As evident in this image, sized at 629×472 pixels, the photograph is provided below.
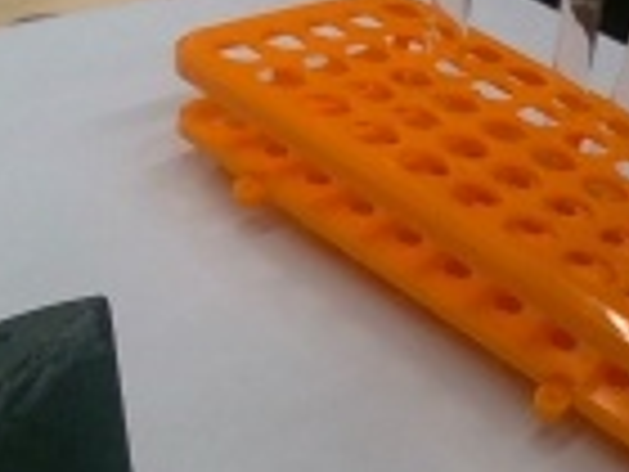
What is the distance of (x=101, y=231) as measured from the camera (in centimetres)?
35.5

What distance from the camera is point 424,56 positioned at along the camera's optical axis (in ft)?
1.288

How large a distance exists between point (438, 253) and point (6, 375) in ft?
0.846

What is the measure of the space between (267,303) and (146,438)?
7.1cm

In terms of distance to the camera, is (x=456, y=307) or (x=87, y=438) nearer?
(x=87, y=438)

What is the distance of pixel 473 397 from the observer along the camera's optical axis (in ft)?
1.000

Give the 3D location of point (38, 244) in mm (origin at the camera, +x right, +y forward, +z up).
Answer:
(-89, 346, -4)

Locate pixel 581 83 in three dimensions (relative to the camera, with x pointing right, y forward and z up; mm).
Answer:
(104, 373, 60)

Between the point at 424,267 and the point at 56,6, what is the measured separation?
30.0cm

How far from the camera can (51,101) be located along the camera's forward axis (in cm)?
42.2

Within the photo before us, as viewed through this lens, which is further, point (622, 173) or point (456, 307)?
point (622, 173)

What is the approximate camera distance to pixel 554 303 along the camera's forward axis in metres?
0.279

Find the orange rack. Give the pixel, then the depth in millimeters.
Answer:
(514, 200), 311 millimeters

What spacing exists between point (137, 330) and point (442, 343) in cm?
9.7

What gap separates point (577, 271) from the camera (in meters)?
0.290

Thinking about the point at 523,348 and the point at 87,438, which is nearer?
the point at 87,438

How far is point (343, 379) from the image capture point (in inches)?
12.08

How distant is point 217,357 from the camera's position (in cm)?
30.9
